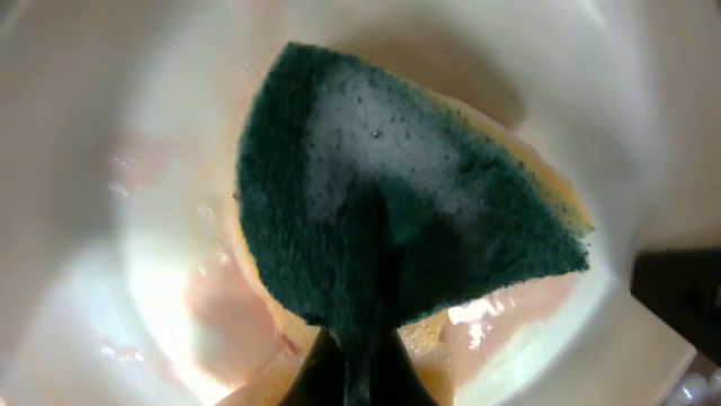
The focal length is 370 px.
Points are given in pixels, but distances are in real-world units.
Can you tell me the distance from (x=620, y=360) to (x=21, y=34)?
0.199m

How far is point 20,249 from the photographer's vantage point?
0.092 m

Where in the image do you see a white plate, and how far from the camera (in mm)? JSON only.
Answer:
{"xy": [101, 226], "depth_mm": 93}

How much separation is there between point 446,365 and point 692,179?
0.099m

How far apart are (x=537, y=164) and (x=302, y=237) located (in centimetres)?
6.2

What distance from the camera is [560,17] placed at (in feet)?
0.305

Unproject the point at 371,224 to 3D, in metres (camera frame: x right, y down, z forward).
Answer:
(0.002, 0.005, 0.081)

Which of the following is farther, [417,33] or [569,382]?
[569,382]

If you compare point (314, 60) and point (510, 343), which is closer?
point (314, 60)

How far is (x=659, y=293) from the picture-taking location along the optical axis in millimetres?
110

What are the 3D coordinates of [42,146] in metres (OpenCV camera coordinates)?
(-0.076, -0.014, 0.086)

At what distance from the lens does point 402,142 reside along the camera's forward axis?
0.080 metres

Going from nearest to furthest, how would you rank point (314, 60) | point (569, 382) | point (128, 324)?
point (314, 60) < point (128, 324) < point (569, 382)

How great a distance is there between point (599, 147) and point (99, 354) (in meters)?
0.156

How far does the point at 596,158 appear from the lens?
0.108m

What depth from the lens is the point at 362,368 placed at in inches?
3.07

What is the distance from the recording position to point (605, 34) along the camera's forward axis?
0.317ft

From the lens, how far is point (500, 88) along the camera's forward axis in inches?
3.73
